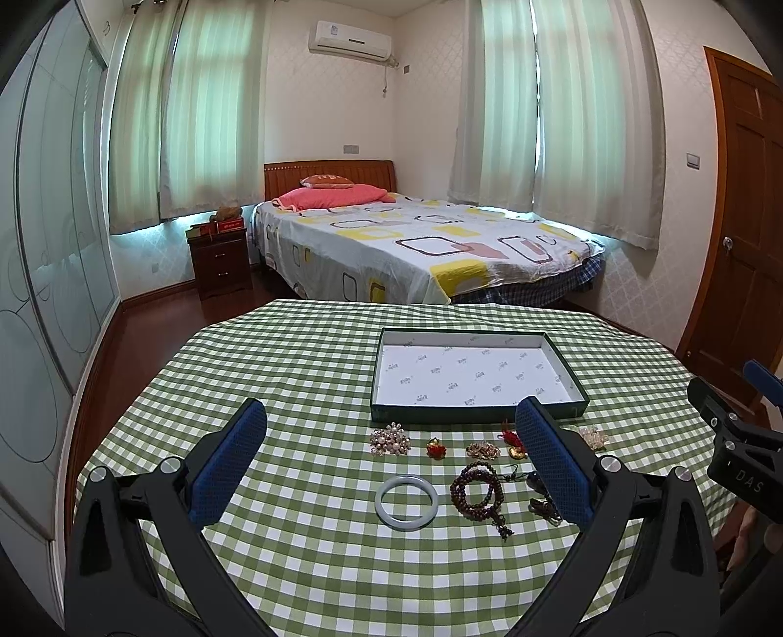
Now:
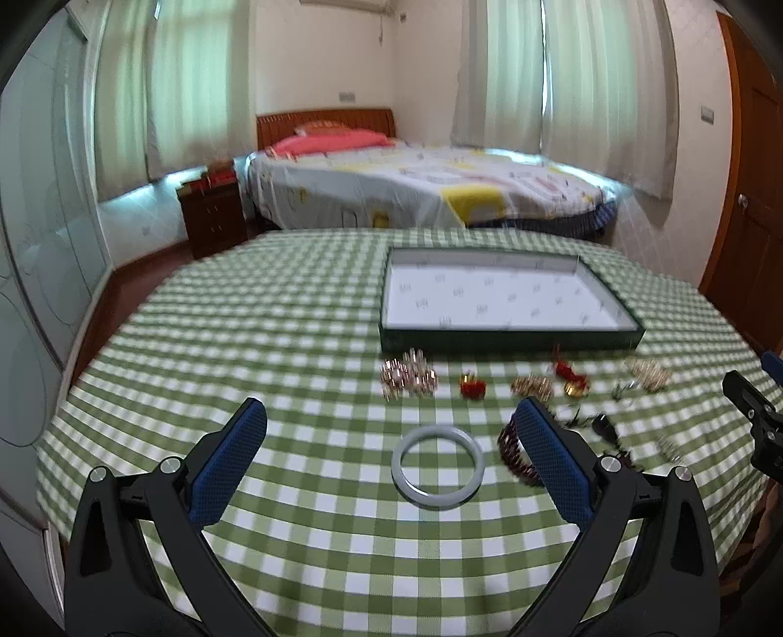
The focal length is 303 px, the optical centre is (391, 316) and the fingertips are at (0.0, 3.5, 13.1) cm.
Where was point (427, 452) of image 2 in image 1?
[400, 494]
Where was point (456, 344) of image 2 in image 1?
[428, 417]
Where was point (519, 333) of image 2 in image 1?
[478, 409]
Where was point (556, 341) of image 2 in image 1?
[506, 416]
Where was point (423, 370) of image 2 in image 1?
[401, 437]
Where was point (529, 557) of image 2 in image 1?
[465, 566]
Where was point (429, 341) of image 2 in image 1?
[407, 415]
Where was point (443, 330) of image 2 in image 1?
[418, 407]
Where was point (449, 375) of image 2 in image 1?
[421, 440]
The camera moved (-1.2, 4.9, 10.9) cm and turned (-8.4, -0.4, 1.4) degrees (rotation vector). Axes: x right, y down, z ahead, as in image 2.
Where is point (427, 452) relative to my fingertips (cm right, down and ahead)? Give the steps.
Match in image 1: (400, 494)
Lens distortion: too large to triangulate
Depth by eye ~ 21.8 cm
Right of the camera ~ 2.8 cm
Down from the camera ~ 10.6 cm
Offset = (right, down, depth) - fingertips = (2.8, 10.6, 21.8) - (0.0, 3.5, 13.1) = (2.8, 7.1, 8.7) cm
Would closing now pinch that exact spot? no
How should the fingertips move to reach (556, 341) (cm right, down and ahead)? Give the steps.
Match in image 1: (506, 416)
Lens distortion: too large to triangulate
Depth by eye ~ 29.4 cm
Right of the camera ~ 17.9 cm
Down from the camera ~ 2.8 cm
Offset = (right, down, depth) - fingertips = (17.9, 2.8, 29.4) - (0.0, 3.5, 13.1) = (17.9, -0.7, 16.3) cm
Would closing now pinch that exact spot? no
